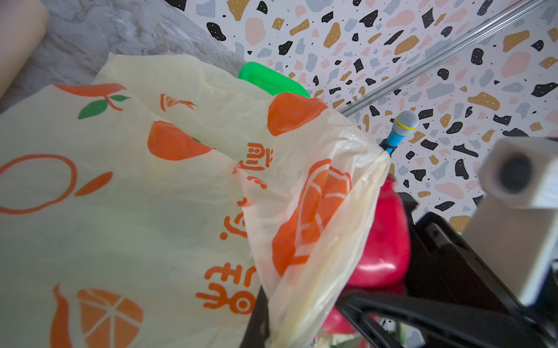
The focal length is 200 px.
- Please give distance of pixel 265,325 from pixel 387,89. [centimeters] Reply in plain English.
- 86.7 centimeters
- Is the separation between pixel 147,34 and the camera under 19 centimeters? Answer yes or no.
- no
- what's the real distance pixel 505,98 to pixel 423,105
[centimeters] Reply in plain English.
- Straight line: 18.8 centimeters.
